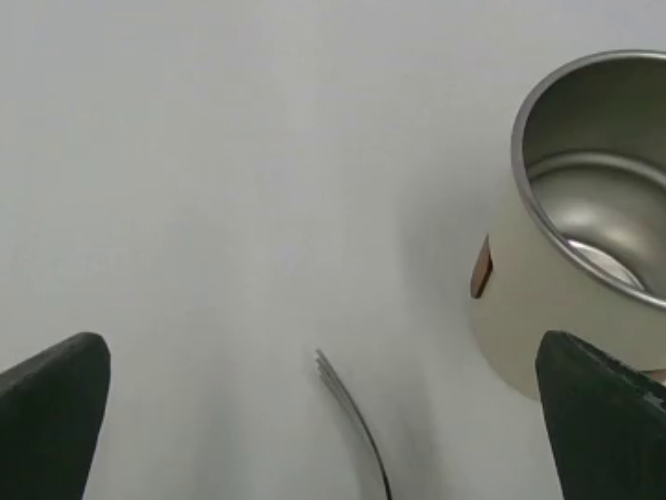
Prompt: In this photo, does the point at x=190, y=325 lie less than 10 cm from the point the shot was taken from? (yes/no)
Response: no

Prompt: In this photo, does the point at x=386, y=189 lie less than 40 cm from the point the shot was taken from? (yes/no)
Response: yes

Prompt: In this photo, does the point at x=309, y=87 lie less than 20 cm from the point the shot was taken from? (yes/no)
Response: no

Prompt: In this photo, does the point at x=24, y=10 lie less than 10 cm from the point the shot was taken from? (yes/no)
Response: no

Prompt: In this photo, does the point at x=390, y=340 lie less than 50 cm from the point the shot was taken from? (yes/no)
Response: yes

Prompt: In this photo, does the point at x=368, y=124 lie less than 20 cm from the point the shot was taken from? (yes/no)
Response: no

